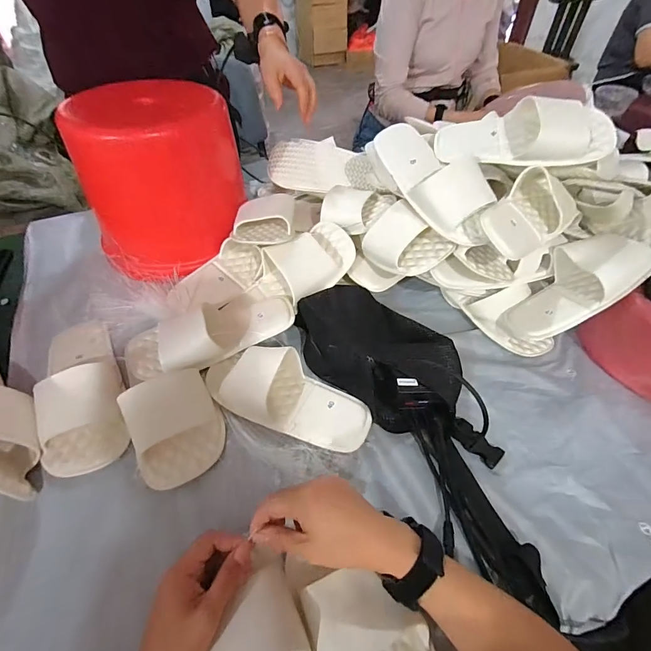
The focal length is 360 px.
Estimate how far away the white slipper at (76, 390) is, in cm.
46.2
